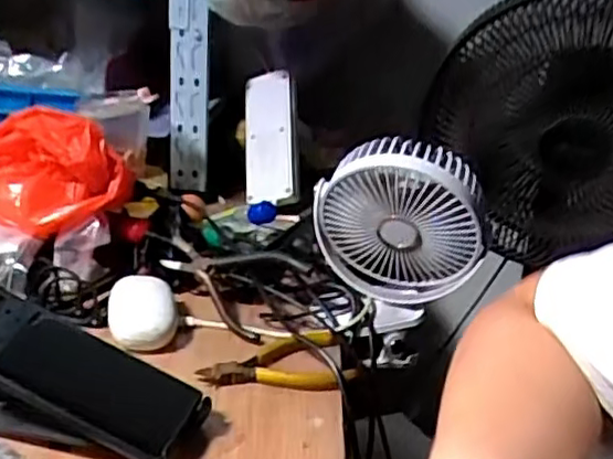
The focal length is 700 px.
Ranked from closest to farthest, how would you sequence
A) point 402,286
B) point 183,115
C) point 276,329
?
1. point 276,329
2. point 402,286
3. point 183,115

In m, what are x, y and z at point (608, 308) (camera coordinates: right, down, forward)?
(0.133, 0.035, 0.310)

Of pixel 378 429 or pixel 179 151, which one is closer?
pixel 378 429

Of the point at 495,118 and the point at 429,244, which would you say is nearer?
the point at 429,244

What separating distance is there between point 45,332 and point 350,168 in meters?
0.29

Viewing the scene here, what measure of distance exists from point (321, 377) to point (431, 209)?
188mm

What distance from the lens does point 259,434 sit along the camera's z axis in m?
0.47

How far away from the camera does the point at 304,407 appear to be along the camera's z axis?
509 millimetres

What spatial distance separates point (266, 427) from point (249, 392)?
0.05 metres

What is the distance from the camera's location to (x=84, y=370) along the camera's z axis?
0.47m

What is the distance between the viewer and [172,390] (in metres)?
0.48

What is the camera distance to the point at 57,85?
3.386 feet

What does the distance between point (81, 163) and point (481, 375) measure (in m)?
0.46

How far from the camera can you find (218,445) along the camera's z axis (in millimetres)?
457

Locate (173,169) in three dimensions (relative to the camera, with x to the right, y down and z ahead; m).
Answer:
(-0.181, -0.082, 0.954)

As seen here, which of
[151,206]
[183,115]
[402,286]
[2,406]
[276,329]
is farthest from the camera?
[183,115]

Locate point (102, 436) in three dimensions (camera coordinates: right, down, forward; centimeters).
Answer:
(-12.2, 12.3, 41.4)

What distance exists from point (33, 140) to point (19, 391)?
0.31 metres

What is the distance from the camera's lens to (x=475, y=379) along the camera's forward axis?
30.2 centimetres

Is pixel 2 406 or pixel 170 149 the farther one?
pixel 170 149

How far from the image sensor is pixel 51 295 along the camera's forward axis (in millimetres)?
626

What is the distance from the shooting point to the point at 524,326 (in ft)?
1.07

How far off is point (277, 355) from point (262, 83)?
590 millimetres
